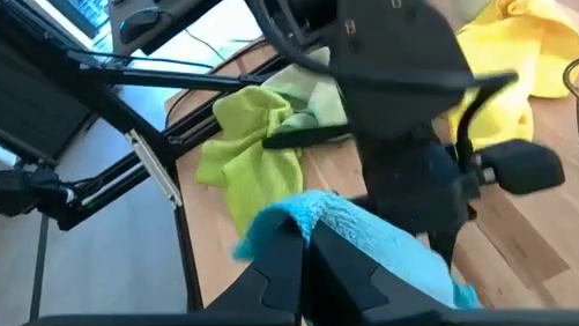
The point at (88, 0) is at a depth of 317.0 cm.
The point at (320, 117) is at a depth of 52.6 cm.
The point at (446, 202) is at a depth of 25.6 cm.
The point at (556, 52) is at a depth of 48.1 cm.
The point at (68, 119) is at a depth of 259.5 cm.
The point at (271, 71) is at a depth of 69.9 cm.
